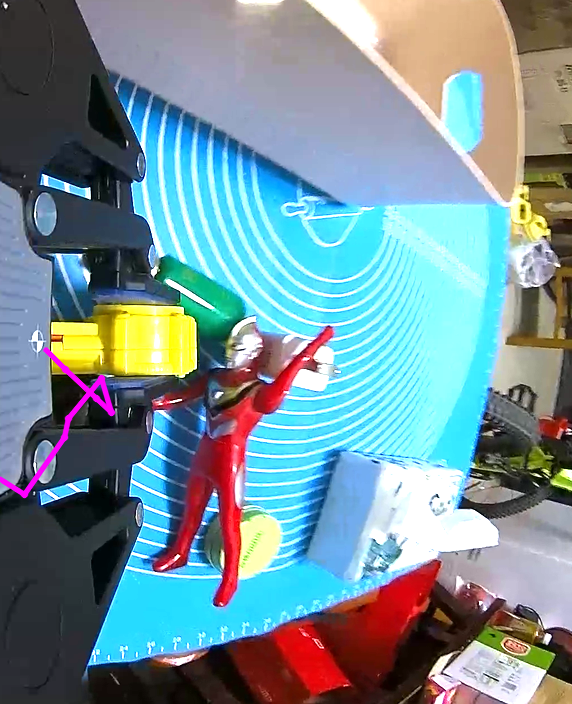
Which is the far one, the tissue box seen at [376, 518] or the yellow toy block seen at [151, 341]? the tissue box
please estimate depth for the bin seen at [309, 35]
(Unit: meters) about 0.108 m
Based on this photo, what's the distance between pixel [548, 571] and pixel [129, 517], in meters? about 1.394 m
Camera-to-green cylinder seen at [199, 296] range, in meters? about 0.189 m
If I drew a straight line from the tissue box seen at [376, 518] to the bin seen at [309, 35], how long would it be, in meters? about 0.277 m
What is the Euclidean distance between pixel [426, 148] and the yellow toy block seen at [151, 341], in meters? about 0.138 m
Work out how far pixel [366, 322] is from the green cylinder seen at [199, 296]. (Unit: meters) about 0.160 m
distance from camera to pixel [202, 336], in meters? about 0.203 m
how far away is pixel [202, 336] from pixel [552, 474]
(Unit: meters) about 0.921 m
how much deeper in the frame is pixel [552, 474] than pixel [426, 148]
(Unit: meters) about 0.630 m
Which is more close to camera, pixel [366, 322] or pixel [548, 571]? pixel [366, 322]
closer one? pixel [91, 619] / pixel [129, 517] pixel [91, 619]
